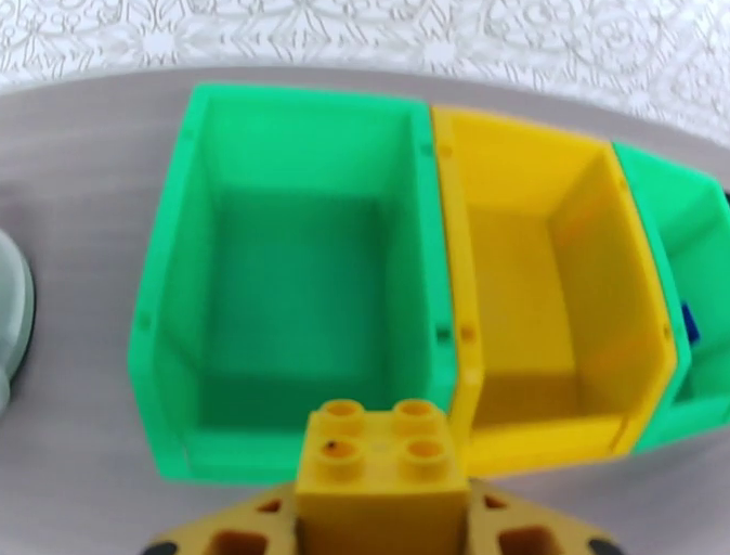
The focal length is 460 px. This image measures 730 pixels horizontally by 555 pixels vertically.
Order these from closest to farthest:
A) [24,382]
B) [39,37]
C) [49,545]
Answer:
[49,545] → [24,382] → [39,37]

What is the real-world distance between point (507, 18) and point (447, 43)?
58mm

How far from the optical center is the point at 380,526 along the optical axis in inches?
2.73

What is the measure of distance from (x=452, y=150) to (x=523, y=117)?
183mm

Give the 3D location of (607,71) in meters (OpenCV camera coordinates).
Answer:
(0.243, -0.209, 0.371)

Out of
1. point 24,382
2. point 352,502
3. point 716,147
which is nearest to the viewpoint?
point 352,502

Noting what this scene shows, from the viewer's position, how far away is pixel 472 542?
6.3 cm

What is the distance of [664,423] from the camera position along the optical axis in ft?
0.665

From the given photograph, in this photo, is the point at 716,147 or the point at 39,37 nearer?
the point at 39,37

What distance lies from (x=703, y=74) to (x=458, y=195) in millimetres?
423

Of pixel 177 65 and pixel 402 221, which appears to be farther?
pixel 177 65

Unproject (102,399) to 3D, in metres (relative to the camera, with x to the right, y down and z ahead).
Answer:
(-0.139, 0.064, 0.202)

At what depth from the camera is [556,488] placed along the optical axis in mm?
224

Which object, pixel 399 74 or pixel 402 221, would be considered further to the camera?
pixel 399 74

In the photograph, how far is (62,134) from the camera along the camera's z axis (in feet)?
0.865

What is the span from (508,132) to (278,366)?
0.173 metres

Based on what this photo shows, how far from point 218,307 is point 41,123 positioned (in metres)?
0.224

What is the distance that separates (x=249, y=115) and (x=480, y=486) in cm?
19.6

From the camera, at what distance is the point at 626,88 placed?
390 mm

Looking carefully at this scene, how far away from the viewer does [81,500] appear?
17.7cm

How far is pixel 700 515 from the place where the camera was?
0.226 m

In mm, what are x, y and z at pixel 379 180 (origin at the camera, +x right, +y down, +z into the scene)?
(9, -56, 260)

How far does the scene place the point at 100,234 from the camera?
0.239 metres
